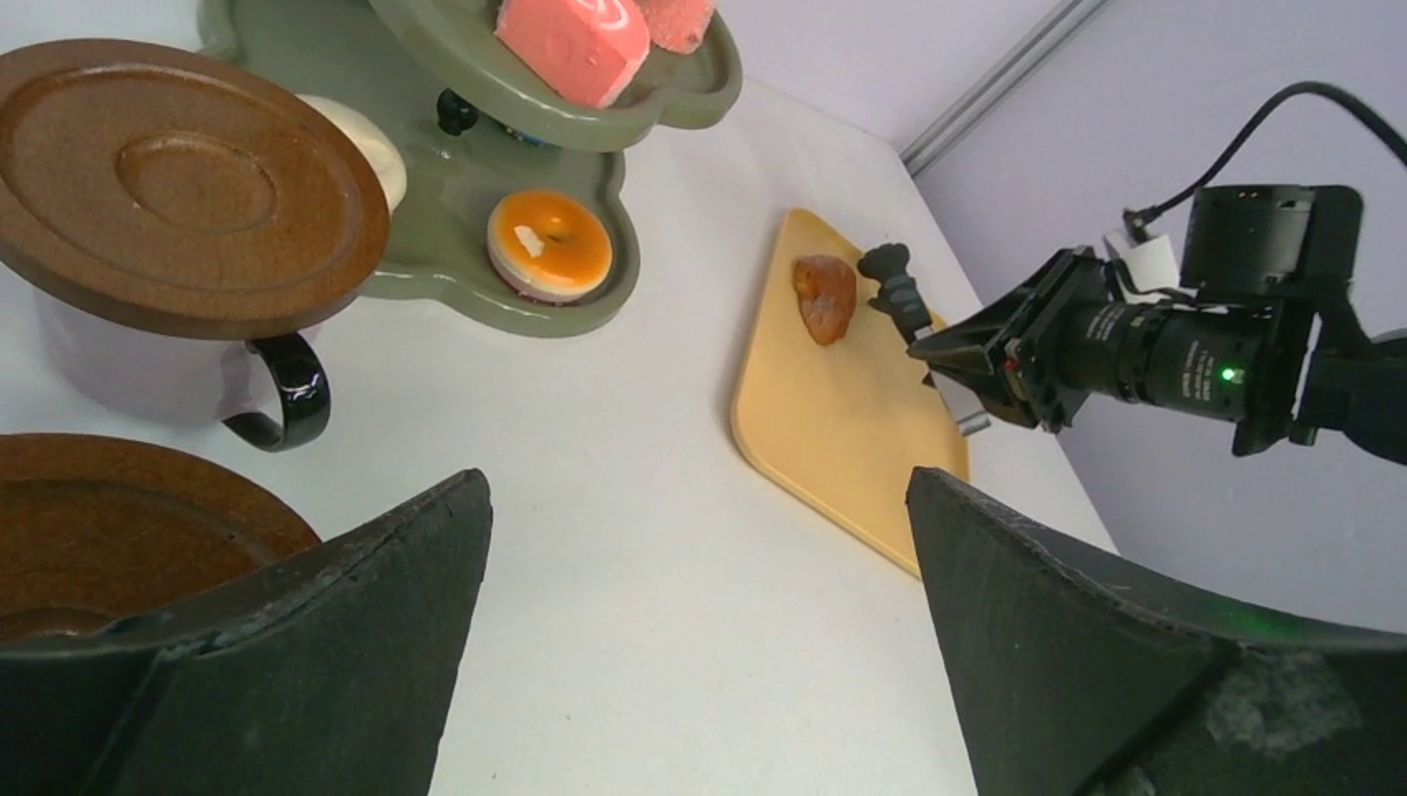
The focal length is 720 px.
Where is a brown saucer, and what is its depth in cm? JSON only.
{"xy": [198, 219], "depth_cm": 21.3}
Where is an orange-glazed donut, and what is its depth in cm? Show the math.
Position in the image: (550, 241)
Edges: (490, 218), (606, 275)
Apparent size = √((606 − 490)² + (275 − 218)²) = 129 px
Actual size ≈ 6.9 cm
Distance from the camera = focal length × actual size ÷ apparent size = 720 × 6.9 ÷ 129 = 38.5 cm
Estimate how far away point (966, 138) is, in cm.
90.8
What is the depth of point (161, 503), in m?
0.144
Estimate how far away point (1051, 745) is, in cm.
9.0
